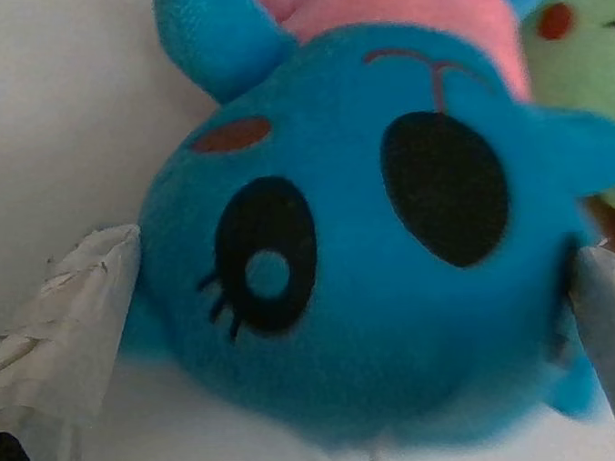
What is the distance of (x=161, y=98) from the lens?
21.8cm

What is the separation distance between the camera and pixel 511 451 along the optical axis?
0.608 feet

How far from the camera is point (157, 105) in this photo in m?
0.216

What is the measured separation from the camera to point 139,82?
0.219 m

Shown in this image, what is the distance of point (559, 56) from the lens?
239 mm

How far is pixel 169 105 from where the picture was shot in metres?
0.218

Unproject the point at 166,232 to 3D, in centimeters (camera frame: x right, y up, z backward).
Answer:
(-3.0, -0.1, -12.8)

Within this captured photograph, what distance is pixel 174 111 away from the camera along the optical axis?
217 mm

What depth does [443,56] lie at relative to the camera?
0.462ft

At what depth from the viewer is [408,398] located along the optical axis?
128 mm

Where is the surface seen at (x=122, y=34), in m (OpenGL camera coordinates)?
(-0.070, 0.073, -0.228)

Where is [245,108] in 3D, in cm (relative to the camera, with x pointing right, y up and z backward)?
(-1.5, 2.8, -14.0)
